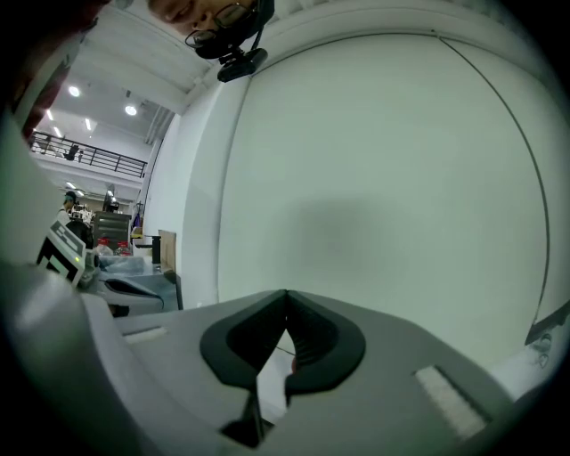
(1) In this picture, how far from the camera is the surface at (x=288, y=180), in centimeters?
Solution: 54.6 centimeters.
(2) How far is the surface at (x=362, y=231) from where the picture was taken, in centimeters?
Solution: Looks like 38.9 centimeters.
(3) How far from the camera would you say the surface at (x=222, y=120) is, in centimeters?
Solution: The camera is 74.0 centimeters from the surface at (x=222, y=120).
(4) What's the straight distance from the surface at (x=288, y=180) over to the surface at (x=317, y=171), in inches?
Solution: I'd say 5.0 inches.
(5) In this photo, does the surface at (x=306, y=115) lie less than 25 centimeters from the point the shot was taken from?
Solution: No
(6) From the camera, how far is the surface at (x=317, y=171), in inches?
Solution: Its depth is about 19.1 inches.
